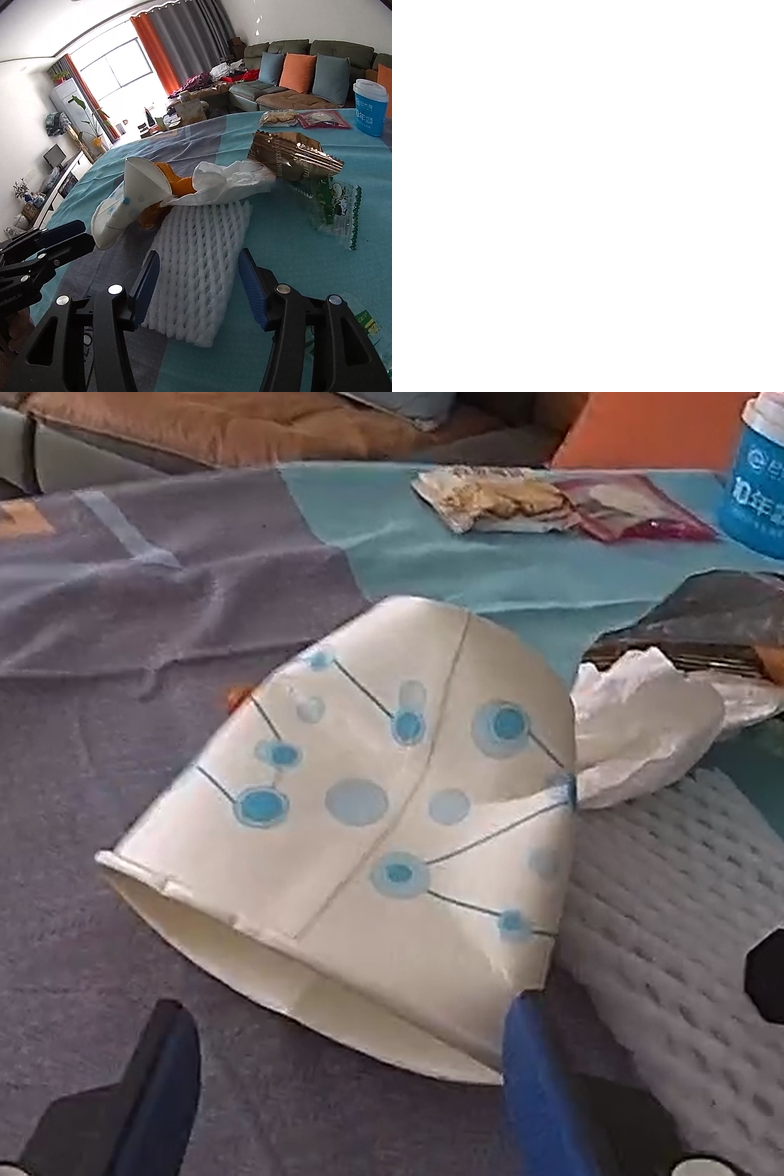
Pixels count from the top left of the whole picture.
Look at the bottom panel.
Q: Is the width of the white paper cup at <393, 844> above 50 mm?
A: yep
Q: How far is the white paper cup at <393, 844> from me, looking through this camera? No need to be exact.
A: 0.16 m
